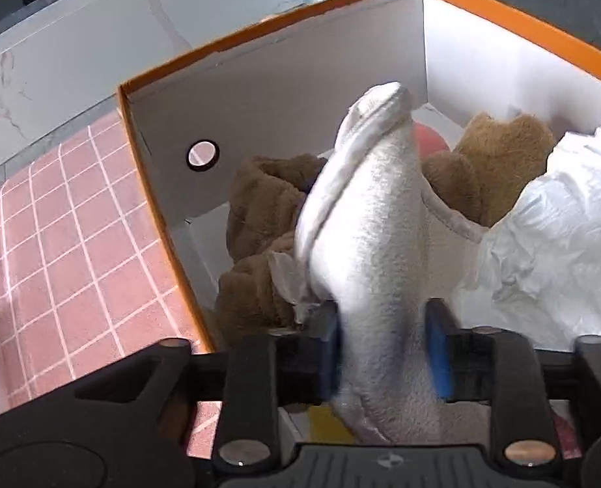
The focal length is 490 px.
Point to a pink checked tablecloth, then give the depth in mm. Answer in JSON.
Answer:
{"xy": [55, 230], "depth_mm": 351}

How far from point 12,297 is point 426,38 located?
1.170 feet

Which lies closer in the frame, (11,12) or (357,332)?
(357,332)

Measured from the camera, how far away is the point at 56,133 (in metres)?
1.32

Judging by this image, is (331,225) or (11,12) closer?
(331,225)

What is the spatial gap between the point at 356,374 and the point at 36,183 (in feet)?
1.31

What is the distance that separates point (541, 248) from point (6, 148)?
59.72 inches

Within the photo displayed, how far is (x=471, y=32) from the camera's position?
0.899 ft

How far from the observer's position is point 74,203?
367mm

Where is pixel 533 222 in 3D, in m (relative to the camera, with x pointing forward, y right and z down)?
(0.151, 0.078, -0.006)

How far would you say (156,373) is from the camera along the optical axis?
0.264 ft

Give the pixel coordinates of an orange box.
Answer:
(582, 47)

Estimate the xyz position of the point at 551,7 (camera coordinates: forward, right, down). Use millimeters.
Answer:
(1247, 770, -741)

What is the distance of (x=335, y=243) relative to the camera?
128 mm

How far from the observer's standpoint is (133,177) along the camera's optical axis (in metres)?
0.37

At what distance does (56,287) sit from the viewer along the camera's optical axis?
1.020 feet

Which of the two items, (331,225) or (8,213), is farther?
(8,213)

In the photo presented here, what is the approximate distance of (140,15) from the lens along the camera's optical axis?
4.153 ft

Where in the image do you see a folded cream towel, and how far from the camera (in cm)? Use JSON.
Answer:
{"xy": [370, 216], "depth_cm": 12.4}

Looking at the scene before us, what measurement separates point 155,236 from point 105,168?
0.372ft
